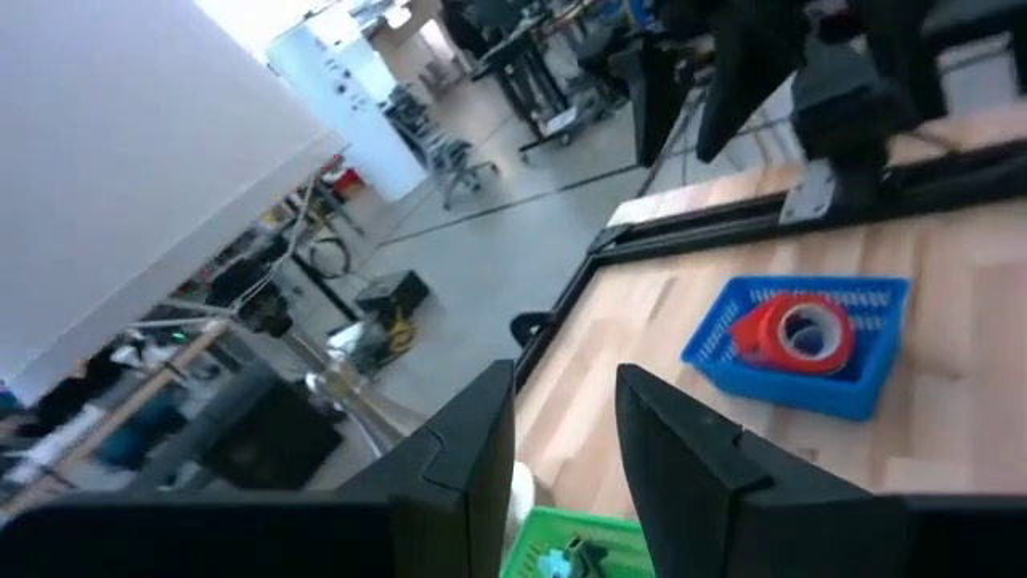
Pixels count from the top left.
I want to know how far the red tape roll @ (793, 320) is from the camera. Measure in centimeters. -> 41.7 cm.
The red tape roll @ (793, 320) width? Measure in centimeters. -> 6.3 cm.
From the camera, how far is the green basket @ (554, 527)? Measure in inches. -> 16.8 in.
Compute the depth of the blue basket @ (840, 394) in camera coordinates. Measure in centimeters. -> 37.9 cm.
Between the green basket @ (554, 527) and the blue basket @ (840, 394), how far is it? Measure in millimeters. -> 243 mm.
